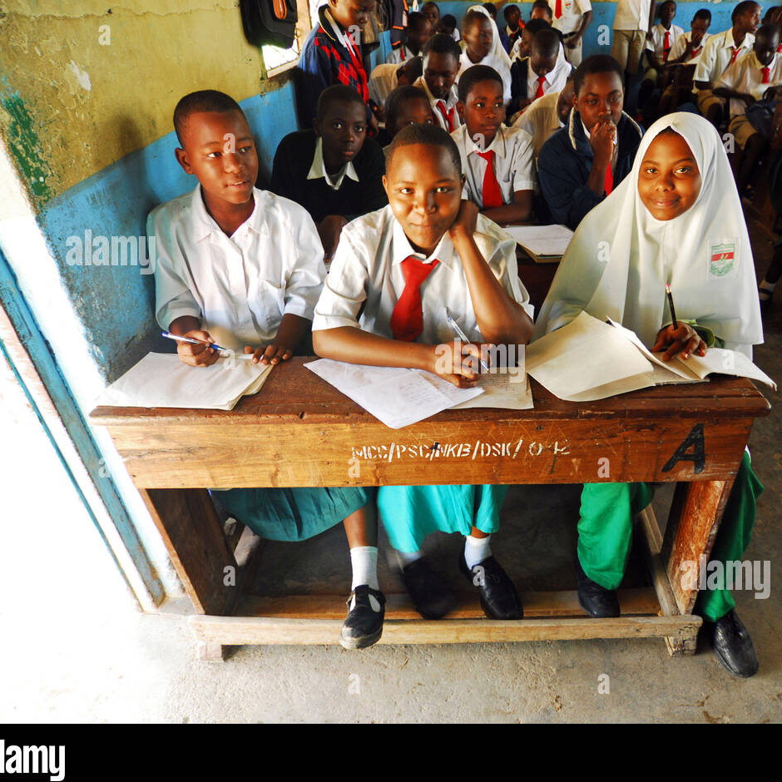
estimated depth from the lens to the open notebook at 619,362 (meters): 1.14
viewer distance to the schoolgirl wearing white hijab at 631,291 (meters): 1.42
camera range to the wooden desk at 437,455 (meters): 1.10
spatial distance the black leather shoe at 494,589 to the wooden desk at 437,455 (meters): 0.45
